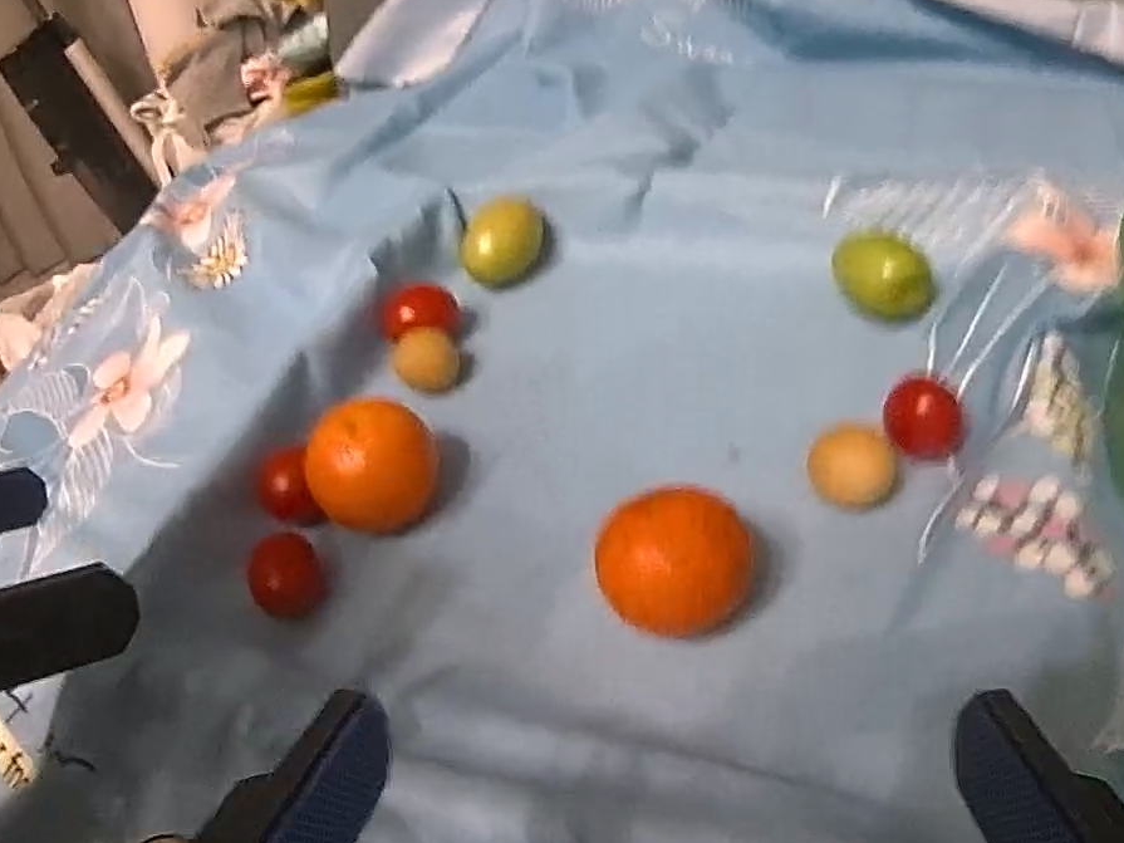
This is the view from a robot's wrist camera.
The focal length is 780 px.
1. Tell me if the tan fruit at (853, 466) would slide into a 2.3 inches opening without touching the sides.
Yes
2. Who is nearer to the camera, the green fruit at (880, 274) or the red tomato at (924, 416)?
The red tomato
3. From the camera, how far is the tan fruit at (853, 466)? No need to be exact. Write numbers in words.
Nine inches
